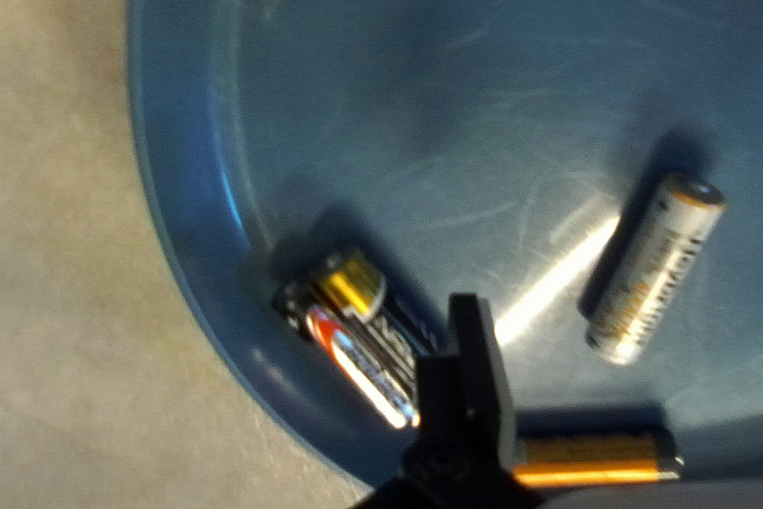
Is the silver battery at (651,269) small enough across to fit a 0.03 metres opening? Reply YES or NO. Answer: YES
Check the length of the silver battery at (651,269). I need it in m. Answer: 0.049 metres
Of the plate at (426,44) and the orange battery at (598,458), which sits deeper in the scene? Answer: the orange battery
